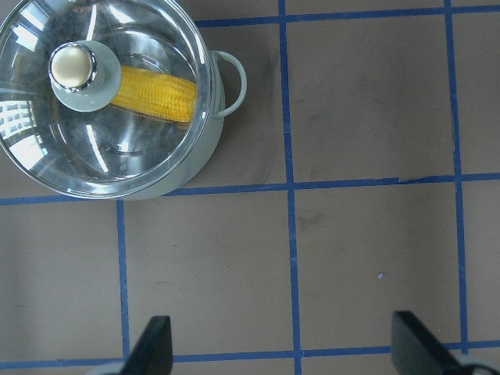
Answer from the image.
gripper advance to level with the corn (centimetres): 27.8
fingertip-to-lid distance (centimetres): 36.6
sideways offset of the corn from fingertips (centimetres; use signs: + is right): -13.2
